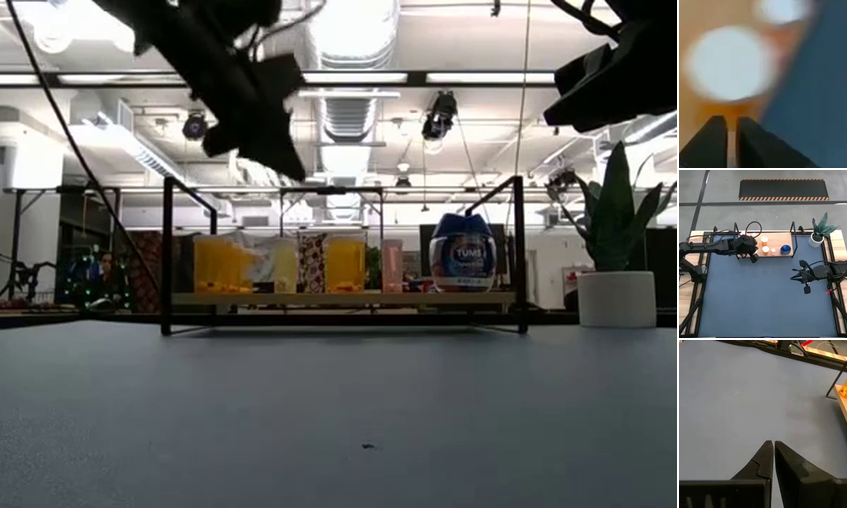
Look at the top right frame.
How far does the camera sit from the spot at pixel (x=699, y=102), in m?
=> 0.243 m or so.
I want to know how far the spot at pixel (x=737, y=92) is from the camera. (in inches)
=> Depth: 7.1 in.
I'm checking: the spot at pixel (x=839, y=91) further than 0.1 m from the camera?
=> Yes
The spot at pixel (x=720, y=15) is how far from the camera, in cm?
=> The spot at pixel (x=720, y=15) sits about 27.6 cm away.
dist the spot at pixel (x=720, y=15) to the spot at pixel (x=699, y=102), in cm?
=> It comes to 7.7 cm.
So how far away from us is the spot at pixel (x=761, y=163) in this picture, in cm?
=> The camera is 7.6 cm from the spot at pixel (x=761, y=163).
